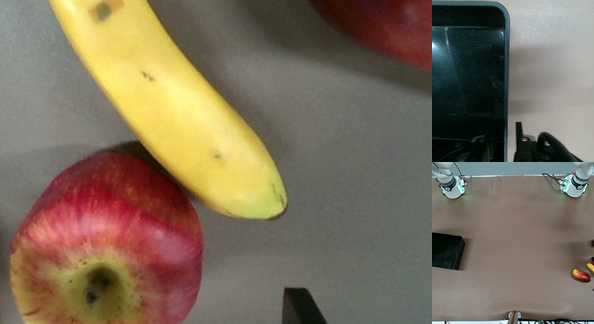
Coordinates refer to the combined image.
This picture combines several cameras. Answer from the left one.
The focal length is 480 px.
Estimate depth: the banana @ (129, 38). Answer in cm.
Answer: 16.2
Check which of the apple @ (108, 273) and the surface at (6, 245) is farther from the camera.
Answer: surface at (6, 245)
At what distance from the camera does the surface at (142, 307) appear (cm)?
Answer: 16.3
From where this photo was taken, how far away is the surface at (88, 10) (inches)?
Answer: 6.2
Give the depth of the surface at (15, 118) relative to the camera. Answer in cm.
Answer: 20.1
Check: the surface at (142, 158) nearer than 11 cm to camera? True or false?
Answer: False.
